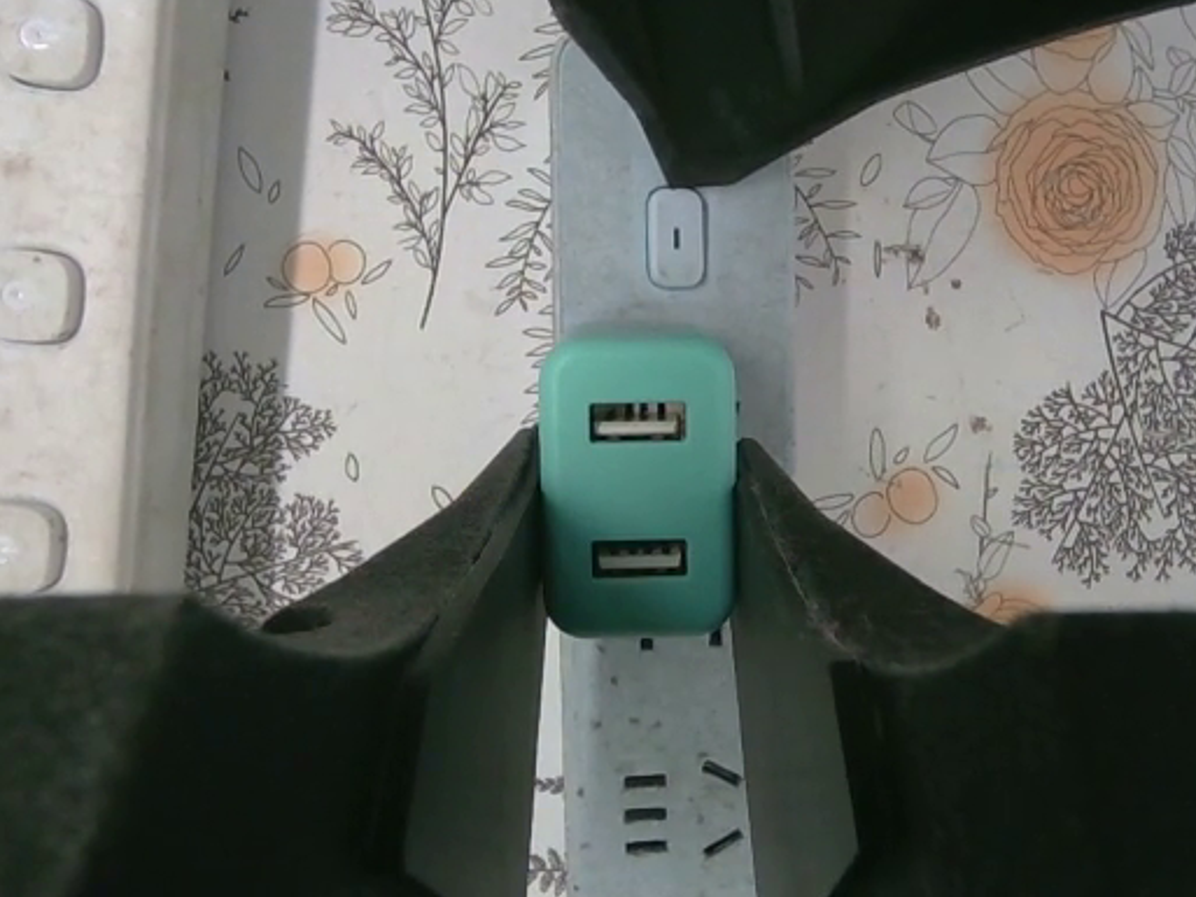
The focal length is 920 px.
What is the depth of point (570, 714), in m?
0.166
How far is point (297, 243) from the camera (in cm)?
18.3
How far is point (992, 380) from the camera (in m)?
0.202
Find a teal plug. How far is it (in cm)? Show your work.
Location: (635, 406)
Endpoints: (637, 336), (637, 634)
Apparent span = 634 - 336 = 298 px
True span ≈ 3.9 cm
Depth = focal length × true span / apparent span = 920 × 3.9 / 298 = 12.0 cm
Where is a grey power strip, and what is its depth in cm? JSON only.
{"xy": [656, 795], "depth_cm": 16.8}
